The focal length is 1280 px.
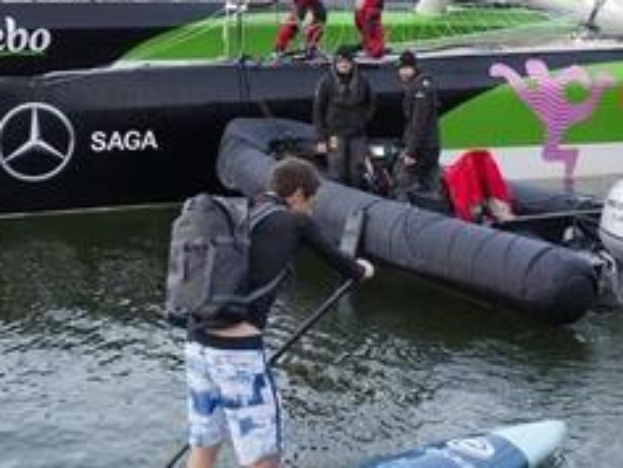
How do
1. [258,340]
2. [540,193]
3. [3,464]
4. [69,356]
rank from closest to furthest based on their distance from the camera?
[258,340] → [3,464] → [69,356] → [540,193]

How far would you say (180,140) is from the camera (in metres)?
12.0

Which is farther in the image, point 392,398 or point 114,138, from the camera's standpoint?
point 114,138

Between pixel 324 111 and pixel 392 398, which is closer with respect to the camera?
pixel 392 398

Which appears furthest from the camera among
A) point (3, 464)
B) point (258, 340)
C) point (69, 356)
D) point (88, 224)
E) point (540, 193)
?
point (88, 224)

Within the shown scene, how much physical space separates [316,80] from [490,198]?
3.82m

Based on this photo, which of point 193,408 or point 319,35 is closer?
point 193,408

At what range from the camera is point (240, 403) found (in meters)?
4.52

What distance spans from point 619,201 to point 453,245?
126 centimetres

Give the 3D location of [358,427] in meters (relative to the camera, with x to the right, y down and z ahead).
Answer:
(0.24, 0.95, 6.30)

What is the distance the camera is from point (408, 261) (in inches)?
325

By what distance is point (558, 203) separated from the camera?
9.19 m

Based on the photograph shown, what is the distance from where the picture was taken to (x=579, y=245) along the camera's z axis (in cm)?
893

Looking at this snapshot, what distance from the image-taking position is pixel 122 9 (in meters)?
15.3

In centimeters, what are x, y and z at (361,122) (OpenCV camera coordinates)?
(39, -87, 1002)

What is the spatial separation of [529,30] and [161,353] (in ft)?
32.0

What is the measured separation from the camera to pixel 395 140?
11824mm

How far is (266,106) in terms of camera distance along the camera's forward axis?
12082 mm

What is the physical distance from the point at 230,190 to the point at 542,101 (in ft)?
11.2

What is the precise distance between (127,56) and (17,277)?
6303 mm

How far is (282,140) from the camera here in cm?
1106

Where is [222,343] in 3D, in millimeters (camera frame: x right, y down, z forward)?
(-307, 379, 4477)

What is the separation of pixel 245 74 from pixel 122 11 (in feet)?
11.8
